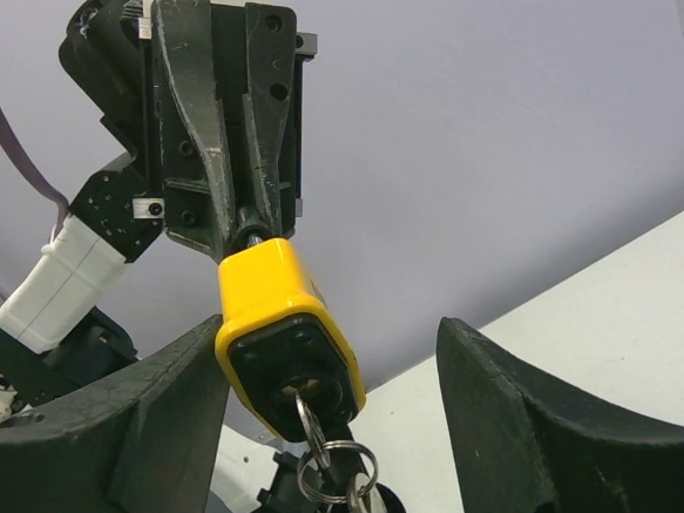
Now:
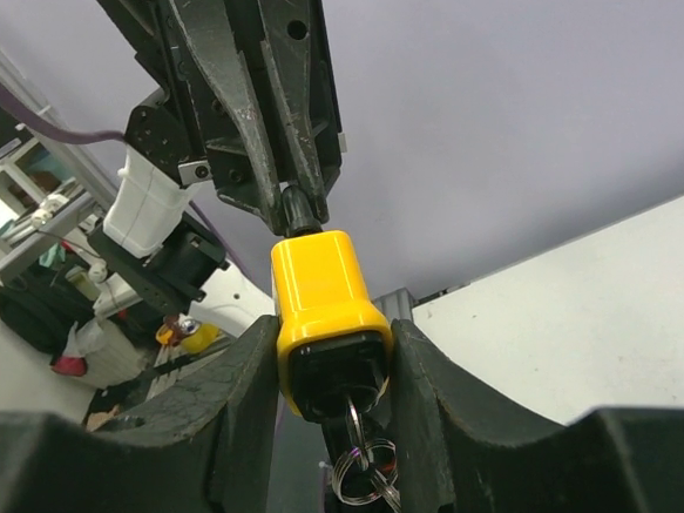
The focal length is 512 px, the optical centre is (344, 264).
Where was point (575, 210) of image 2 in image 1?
[475, 302]
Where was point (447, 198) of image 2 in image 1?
[355, 300]
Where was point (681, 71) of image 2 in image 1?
[540, 174]
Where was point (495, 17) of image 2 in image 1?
[376, 136]
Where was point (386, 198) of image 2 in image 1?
hidden
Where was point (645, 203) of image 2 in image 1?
[536, 290]
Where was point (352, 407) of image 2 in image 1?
moved
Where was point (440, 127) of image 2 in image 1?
[340, 233]
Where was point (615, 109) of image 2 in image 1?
[492, 209]
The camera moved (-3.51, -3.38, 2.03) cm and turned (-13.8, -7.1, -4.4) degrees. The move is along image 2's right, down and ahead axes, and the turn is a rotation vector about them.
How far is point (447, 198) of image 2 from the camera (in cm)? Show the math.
In image 1: (355, 300)
Lens distortion: small
With the camera's turn undone = (355, 300) rotated by (13.8, 7.1, 4.4) degrees = (422, 179)
Shift in x = 422 - 447 = -25 px
Pixels from centre = 422 - 344 = 78 px
Depth = (focal length · move right - pixels from centre · move ahead) / shift = (512 · (-3.51) - 78 · 2.03) / (-25) = (-1797.12 - 158.34) / (-25) = -1955.46 / (-25) = 78.2 cm
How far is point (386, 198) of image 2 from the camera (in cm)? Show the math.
In image 1: hidden, so can't triangulate
Depth ≈ 77.2 cm
